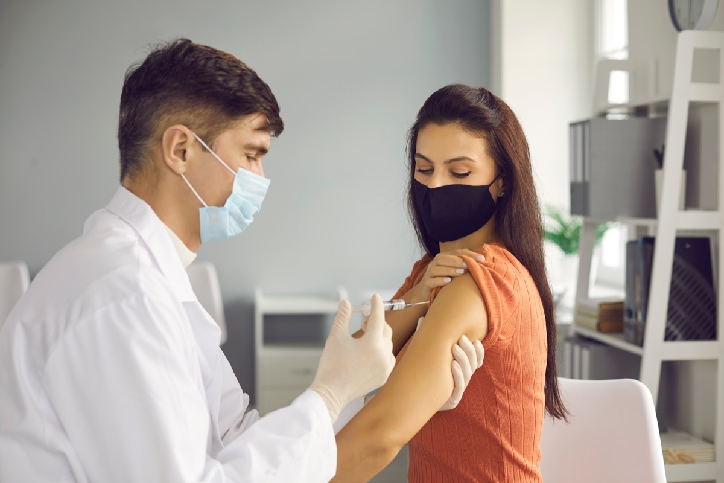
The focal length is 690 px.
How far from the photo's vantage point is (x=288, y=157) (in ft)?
13.7

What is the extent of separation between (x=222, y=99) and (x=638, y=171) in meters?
1.96

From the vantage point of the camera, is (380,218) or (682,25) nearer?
(682,25)

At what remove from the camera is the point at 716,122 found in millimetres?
2314

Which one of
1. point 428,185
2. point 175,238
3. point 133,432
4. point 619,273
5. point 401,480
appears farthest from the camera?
point 619,273

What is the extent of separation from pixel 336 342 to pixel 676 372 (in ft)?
6.46

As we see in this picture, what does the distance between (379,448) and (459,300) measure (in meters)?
0.29

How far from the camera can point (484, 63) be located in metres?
4.30

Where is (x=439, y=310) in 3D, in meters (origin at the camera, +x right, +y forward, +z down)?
(0.14, 1.21, 0.12)

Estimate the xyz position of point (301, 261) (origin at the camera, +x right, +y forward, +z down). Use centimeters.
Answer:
(-37, 423, 12)

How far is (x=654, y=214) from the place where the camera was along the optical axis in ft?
8.50

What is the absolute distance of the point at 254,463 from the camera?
894 millimetres

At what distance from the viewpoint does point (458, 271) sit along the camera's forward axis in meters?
1.24

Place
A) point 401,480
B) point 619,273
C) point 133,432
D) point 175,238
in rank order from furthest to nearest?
point 619,273, point 401,480, point 175,238, point 133,432

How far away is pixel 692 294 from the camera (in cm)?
230

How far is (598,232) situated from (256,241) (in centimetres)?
196

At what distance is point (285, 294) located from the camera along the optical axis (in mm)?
4227

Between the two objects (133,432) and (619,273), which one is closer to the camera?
(133,432)

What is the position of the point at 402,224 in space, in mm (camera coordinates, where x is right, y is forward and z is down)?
(252, 4273, -103)

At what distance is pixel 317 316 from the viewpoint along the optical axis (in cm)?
422

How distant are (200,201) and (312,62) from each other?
10.8 feet

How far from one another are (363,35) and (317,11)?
311mm
